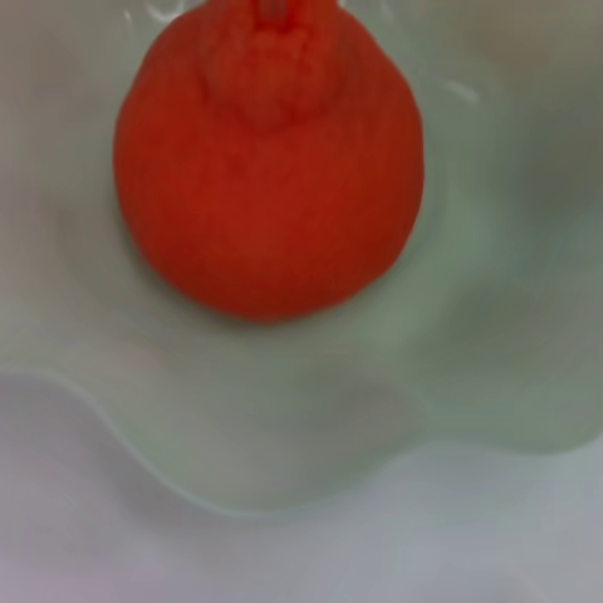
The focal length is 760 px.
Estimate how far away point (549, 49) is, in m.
0.233
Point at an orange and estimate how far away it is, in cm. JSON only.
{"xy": [266, 163], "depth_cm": 16.9}
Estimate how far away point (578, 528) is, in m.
0.210
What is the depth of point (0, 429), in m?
0.193
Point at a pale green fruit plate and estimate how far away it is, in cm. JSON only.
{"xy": [554, 339], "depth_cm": 19.0}
